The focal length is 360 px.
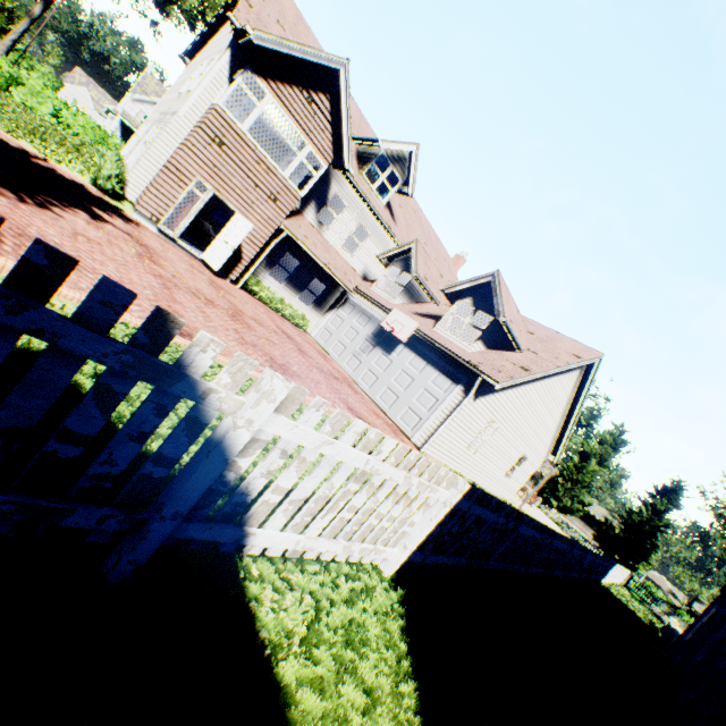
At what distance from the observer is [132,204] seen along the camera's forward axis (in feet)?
43.5

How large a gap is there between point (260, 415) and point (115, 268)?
6.72 meters

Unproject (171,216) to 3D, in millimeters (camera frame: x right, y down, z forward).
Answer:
(-7002, -5381, 13297)

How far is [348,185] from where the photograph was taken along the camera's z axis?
17.0 metres

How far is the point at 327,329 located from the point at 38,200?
1272 centimetres

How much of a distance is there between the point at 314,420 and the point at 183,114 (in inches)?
592

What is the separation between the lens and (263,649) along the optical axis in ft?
7.20

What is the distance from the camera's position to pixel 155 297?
274 inches

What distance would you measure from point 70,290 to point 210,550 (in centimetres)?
424

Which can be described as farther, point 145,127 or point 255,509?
point 145,127

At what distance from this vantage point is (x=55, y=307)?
4.40 metres

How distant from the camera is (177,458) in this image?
1866 mm

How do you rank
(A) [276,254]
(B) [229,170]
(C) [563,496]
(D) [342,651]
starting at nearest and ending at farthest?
(D) [342,651] → (B) [229,170] → (A) [276,254] → (C) [563,496]

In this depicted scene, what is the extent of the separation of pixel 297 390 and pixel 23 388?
3.75 ft

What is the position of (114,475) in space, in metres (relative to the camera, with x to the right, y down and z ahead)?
(-1.18, 0.54, 1.73)

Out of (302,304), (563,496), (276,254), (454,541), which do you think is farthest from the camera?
(563,496)

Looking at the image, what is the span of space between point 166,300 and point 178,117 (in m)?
9.40

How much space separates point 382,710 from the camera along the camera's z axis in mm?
2330

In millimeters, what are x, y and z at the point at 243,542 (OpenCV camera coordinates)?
(-792, 1190, 2402)

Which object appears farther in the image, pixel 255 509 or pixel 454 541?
pixel 454 541

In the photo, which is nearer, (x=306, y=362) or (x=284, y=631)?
(x=284, y=631)

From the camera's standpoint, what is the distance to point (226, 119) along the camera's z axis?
490 inches

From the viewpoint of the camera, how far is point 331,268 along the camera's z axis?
56.9ft
